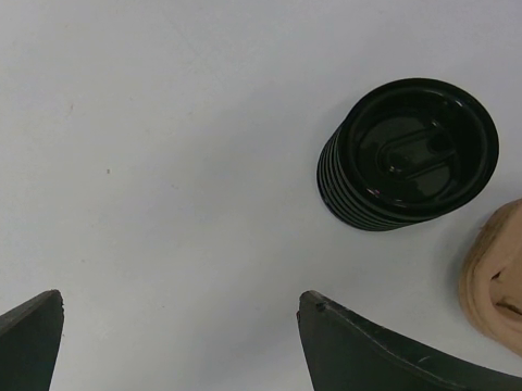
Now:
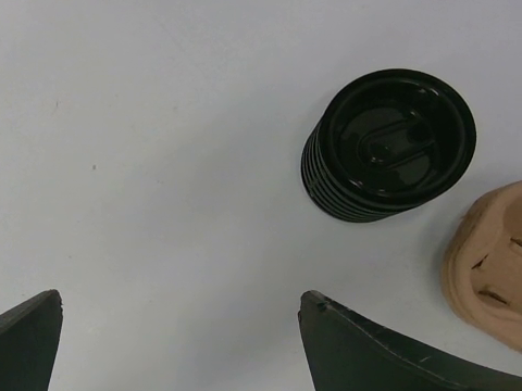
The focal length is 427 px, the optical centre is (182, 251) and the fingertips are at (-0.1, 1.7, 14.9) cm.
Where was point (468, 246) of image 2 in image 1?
[487, 257]
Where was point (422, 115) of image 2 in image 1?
[443, 126]
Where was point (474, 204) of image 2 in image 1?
[494, 215]
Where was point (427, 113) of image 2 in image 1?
[449, 124]
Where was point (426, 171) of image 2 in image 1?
[446, 181]
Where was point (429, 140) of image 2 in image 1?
[449, 151]
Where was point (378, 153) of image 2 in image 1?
[397, 163]
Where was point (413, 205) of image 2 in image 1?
[432, 217]
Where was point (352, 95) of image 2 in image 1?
[373, 103]
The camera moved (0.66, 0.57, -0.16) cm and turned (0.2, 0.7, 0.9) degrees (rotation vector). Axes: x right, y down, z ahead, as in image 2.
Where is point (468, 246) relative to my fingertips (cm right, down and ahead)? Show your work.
Same point in image 1: (487, 257)
Lens distortion: too large to triangulate
Depth ≈ 27.2 cm
Right of the camera ≈ 18.5 cm
Down from the camera ≈ -0.4 cm
Offset = (right, down, depth) − fingertips = (18.5, -0.4, 27.2) − (-0.1, 1.7, 14.9) = (18.6, -2.1, 12.3) cm
Between the fingers? no
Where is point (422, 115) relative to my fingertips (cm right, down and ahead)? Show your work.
Same point in image 1: (443, 126)
Lens distortion: small
With the camera's turn undone = (443, 126) rotated by (-0.2, -0.7, -0.9) degrees = (434, 125)
Disparity in x = 434 − 422 = 12 px
Pixels from centre = 434 − 182 = 252 px
Depth = (focal length × move right − pixels from centre × move ahead) / disparity = (427 × 0.66 − 252 × (-0.16)) / 12 = (281.82 − (-40.32)) / 12 = 322.14 / 12 = 26.8 cm
Right of the camera ≈ 15.3 cm
Down from the camera ≈ -8.7 cm
Offset = (right, down, depth) − fingertips = (15.3, -8.7, 26.8) − (-0.1, 1.7, 14.9) = (15.4, -10.4, 11.9) cm
Between the fingers? no
